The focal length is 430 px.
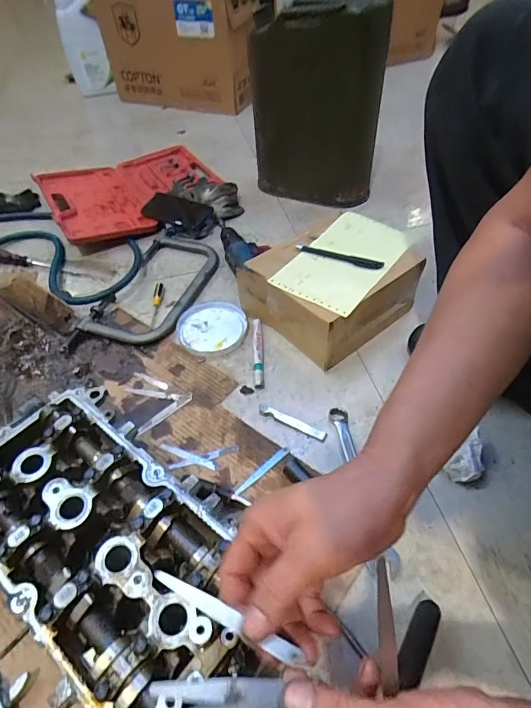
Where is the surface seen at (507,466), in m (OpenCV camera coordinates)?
(0.314, 0.146, 0.559)

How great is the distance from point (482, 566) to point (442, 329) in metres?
0.331

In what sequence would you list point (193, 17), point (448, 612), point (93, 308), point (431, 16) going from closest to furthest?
point (448, 612)
point (93, 308)
point (193, 17)
point (431, 16)

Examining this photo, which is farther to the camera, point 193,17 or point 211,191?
point 193,17

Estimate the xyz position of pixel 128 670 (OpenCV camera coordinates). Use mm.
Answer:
(-103, 239, 319)

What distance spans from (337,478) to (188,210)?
0.833 m

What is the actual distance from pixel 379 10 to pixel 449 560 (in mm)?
870

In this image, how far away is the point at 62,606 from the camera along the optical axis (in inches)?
13.71

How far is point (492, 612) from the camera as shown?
0.459 metres

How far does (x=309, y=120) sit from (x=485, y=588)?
99.7 cm

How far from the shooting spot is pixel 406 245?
703 millimetres

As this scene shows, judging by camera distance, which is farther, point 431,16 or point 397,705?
point 431,16

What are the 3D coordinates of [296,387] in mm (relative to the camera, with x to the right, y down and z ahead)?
(48, 52, 665)

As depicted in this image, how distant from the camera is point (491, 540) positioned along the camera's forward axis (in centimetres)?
51.0

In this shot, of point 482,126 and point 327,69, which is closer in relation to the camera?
point 482,126

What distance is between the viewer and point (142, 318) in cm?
79.4

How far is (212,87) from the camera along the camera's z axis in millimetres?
1461

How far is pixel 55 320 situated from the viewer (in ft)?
2.506

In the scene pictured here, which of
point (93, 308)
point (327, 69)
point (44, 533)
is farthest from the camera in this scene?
point (327, 69)

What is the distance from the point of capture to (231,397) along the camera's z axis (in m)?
0.660

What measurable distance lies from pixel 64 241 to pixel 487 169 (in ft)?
2.778

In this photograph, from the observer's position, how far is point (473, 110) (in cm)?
40.2

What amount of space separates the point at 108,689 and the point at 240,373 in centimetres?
44.1
